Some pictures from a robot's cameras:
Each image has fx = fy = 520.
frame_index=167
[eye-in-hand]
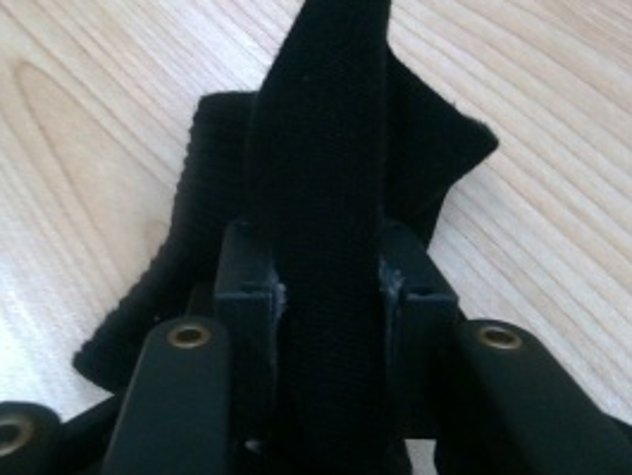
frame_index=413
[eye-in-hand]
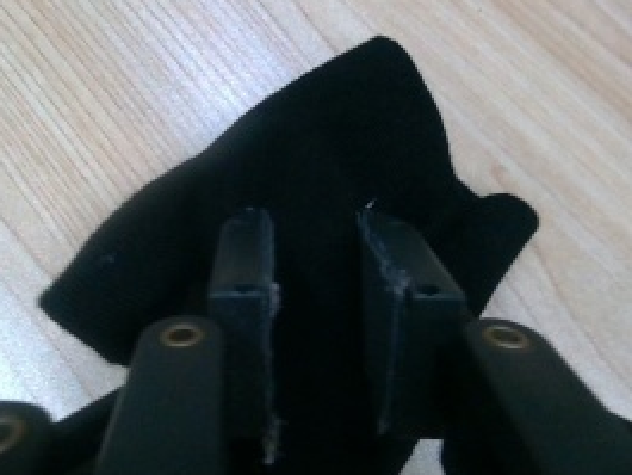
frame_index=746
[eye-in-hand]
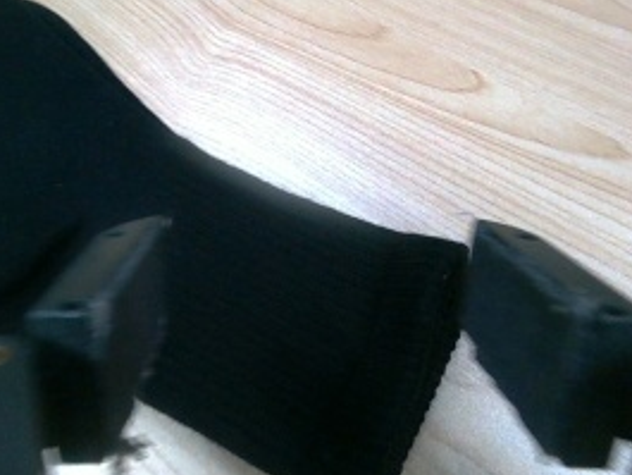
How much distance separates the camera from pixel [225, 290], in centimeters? 14.5 cm
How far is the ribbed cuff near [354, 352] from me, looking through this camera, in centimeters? 13.2 cm
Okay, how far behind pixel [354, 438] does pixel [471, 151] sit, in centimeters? 6.1 cm
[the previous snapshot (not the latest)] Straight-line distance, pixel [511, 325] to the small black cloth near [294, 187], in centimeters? 4.6 cm
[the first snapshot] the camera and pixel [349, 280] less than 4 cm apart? no
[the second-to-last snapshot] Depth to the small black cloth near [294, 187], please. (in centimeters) 10.2 cm
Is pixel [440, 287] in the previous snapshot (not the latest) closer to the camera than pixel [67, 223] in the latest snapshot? yes
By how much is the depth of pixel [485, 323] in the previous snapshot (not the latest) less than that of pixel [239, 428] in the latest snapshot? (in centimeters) 4.4 cm
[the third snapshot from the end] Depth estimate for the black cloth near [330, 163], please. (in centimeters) 8.6 cm
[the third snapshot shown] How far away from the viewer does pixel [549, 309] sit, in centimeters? 7.9 cm
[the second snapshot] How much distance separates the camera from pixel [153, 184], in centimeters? 9.8 cm
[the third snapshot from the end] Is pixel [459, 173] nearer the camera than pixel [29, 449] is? no
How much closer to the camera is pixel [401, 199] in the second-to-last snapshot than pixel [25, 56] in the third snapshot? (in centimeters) 8.0 cm
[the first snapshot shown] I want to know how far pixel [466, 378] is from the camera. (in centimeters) 7.0 cm
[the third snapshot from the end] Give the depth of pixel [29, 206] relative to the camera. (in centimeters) 11.4 cm
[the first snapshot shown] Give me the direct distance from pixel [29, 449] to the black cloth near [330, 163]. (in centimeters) 5.8 cm
